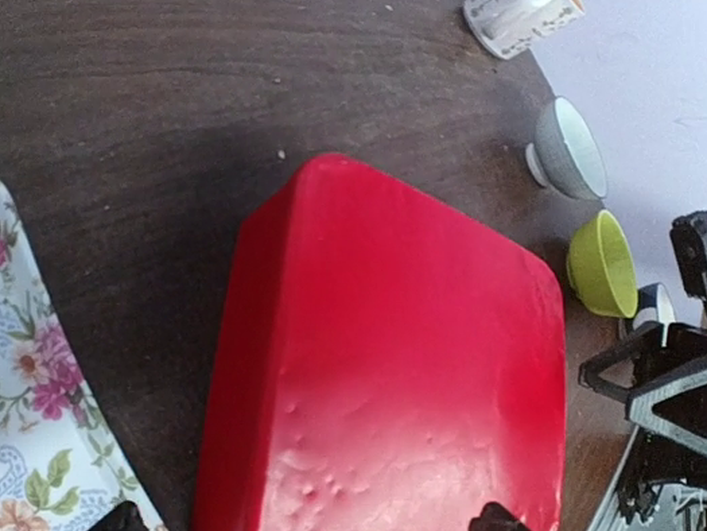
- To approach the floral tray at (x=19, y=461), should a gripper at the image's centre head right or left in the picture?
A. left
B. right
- A
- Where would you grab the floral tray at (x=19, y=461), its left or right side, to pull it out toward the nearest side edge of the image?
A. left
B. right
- A
